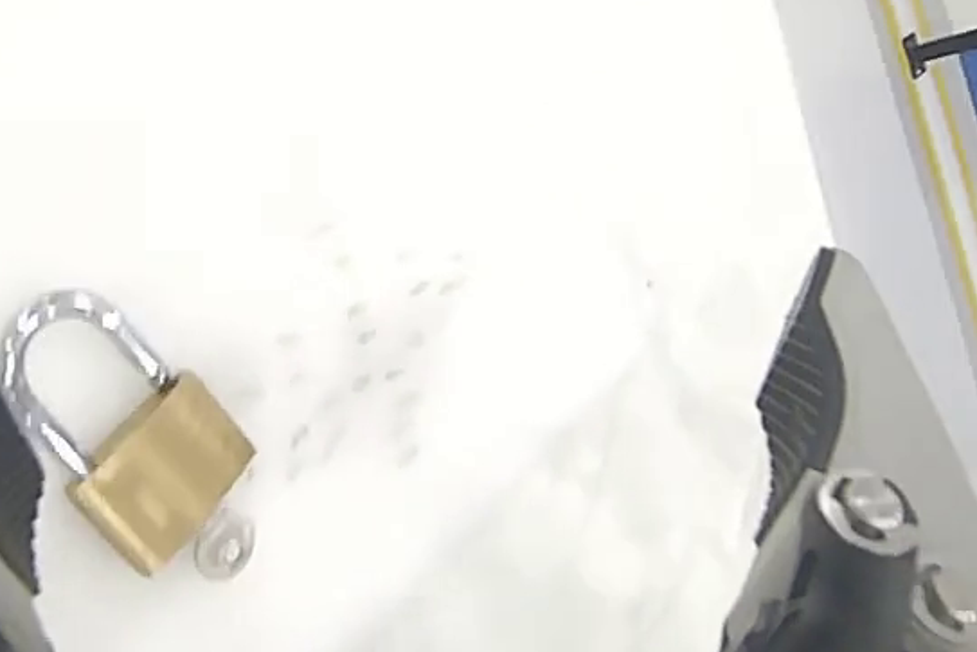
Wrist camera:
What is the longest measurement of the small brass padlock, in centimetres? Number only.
7.8
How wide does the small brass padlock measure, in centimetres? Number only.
3.8
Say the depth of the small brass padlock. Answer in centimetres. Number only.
23.4
